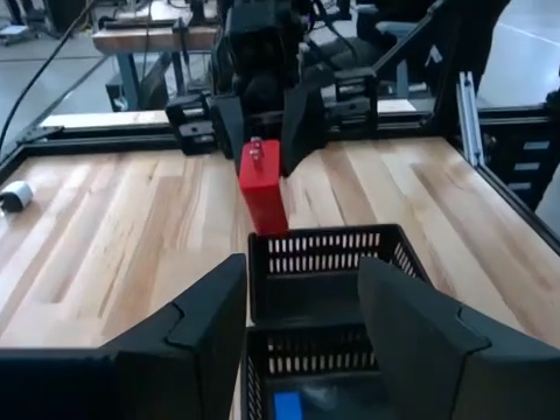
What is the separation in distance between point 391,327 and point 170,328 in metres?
0.05

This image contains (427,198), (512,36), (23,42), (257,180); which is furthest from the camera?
(23,42)

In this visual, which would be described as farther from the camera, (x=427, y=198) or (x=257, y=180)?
(x=427, y=198)

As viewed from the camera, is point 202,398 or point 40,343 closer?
point 202,398

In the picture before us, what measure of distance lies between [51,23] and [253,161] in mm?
5642

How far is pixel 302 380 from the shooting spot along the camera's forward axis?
0.32 metres

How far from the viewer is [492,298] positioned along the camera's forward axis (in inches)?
15.33

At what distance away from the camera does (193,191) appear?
0.56 metres

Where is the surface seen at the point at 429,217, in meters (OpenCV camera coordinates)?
(0.197, 0.010, 0.502)

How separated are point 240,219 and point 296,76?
0.23 metres

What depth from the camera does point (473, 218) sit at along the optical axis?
1.635ft

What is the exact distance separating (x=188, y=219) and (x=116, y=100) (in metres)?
1.89

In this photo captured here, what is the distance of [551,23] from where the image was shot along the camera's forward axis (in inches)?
172.08

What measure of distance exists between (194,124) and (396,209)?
0.997 ft

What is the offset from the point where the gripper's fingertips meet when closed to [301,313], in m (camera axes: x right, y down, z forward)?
(0.014, 0.083, 0.267)

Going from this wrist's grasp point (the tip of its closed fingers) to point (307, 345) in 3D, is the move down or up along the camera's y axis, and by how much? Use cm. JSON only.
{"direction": "down", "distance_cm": 9.1}

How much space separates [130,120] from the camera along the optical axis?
2.484 ft

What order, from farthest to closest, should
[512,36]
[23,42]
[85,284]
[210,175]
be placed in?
[23,42] → [512,36] → [210,175] → [85,284]

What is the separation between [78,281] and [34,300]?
46 millimetres

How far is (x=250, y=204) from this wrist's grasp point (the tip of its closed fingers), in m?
0.16

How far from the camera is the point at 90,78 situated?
371.1 cm

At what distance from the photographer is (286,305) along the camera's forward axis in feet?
1.26

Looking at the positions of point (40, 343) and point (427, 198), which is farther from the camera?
point (427, 198)

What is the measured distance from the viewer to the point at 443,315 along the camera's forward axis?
0.232 ft

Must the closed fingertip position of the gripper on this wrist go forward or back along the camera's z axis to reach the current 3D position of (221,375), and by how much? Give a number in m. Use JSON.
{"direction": "back", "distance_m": 0.036}

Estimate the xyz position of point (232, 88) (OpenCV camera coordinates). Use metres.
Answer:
(-0.042, -0.109, 0.337)

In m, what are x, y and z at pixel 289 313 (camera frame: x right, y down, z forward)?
(0.010, 0.103, 0.377)
